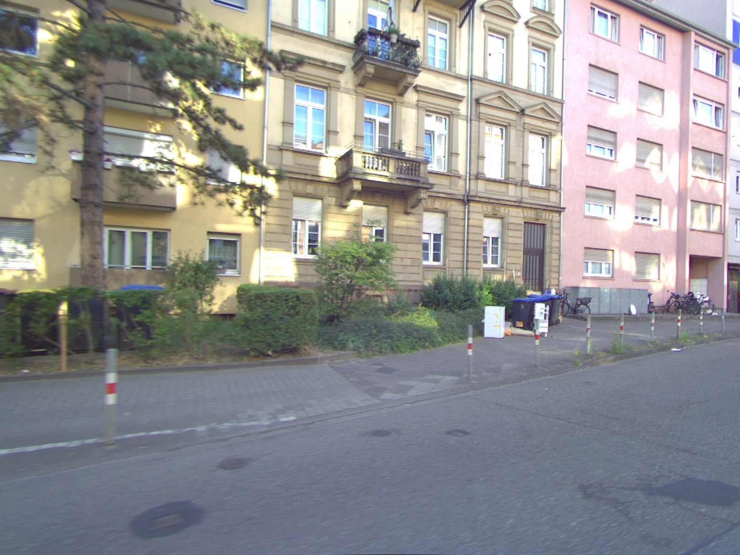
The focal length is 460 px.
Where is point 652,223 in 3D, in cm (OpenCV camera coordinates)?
(1529, -283, 2377)

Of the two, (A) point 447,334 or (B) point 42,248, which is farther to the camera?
(B) point 42,248

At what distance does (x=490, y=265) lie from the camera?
19158mm

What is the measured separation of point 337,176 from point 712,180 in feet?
76.2

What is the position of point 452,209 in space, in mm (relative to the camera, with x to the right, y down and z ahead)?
(3384, -2653, 18458)

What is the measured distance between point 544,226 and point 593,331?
307 inches

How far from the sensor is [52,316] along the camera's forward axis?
23.6 ft

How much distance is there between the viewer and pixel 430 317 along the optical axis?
39.2 ft

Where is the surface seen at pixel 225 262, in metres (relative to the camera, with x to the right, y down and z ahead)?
(-4.74, -0.48, 15.31)

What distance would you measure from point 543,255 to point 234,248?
13401 millimetres

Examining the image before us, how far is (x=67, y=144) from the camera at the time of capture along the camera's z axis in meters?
13.3

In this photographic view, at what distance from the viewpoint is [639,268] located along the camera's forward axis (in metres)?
23.6

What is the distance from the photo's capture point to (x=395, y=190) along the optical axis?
1740cm

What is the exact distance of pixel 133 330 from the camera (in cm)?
758

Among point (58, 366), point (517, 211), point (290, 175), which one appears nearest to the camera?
point (58, 366)

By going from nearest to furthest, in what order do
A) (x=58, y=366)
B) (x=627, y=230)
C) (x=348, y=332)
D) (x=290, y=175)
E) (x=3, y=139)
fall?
(x=58, y=366) → (x=348, y=332) → (x=3, y=139) → (x=290, y=175) → (x=627, y=230)

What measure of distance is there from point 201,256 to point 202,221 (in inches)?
69.2

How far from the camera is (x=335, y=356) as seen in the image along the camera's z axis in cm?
888

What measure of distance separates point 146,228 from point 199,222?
1.49 m

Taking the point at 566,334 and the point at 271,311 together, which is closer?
the point at 271,311

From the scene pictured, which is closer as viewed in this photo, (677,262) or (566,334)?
(566,334)

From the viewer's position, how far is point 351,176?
15.4m

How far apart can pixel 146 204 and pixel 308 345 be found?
7.91 metres
